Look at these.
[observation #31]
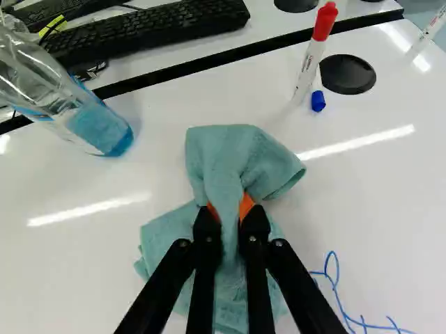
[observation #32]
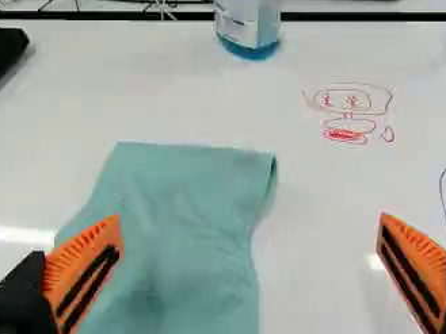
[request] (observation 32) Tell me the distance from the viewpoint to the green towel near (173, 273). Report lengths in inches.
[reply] 9.9in.
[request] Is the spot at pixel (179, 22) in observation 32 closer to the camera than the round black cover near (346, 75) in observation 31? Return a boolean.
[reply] False
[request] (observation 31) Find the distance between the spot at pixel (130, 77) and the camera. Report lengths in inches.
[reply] 12.2in.
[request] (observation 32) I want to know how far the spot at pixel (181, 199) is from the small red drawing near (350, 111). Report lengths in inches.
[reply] 9.5in.
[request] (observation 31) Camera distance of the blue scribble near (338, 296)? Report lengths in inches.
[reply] 6.6in.
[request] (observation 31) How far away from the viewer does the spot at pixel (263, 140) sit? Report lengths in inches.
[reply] 6.2in.
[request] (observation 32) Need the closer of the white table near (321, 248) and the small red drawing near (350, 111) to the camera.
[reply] The white table.
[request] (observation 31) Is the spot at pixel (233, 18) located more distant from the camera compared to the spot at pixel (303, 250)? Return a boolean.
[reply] True
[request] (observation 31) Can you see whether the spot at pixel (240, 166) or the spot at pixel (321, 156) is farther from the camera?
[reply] The spot at pixel (321, 156).
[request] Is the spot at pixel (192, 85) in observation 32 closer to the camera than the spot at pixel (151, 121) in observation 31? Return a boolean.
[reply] False
